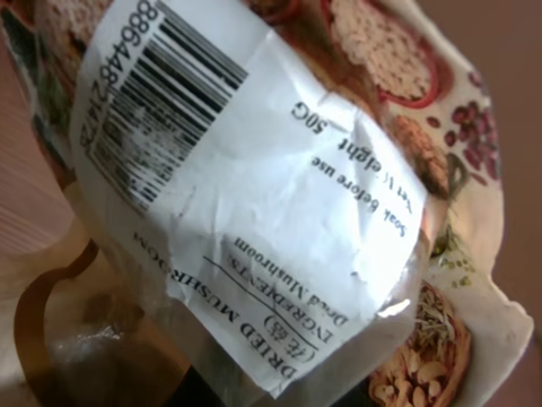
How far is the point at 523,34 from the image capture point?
44.7 centimetres

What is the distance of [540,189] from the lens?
617 mm

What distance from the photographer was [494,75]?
1.612 ft

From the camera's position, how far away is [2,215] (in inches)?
15.88

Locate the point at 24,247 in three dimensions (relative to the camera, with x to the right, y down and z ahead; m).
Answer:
(-0.289, 0.051, 0.409)

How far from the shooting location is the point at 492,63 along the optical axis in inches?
18.94

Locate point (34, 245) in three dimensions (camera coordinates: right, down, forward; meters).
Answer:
(-0.281, 0.050, 0.415)

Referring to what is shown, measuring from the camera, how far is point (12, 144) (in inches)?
16.80

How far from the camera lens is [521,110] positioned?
1.699 ft

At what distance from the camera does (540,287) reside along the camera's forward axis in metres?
0.84

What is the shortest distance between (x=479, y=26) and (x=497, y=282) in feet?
2.09

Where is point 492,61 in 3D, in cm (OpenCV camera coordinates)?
(28.0, -17.9, 47.9)

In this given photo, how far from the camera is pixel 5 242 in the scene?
39.9 centimetres
